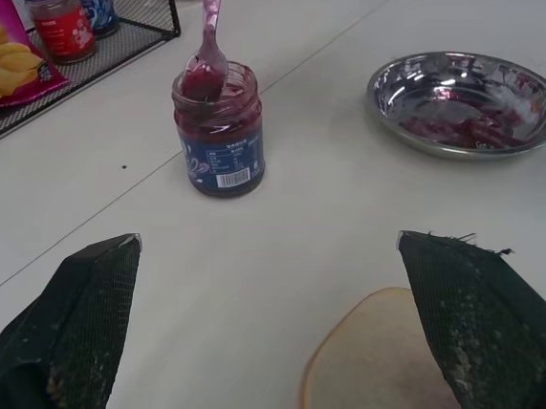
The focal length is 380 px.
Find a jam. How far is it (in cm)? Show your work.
Pixel: (218, 123)
Edges: (180, 140), (261, 123)
Apparent size = √((261 − 180)² + (140 − 123)²) = 83 px
Actual size ≈ 5.3 cm
Depth = focal length × actual size / apparent size = 380 × 5.3 / 83 = 24.3 cm
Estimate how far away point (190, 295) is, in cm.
22.8
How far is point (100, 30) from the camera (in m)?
0.46
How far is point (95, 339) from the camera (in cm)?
7.1
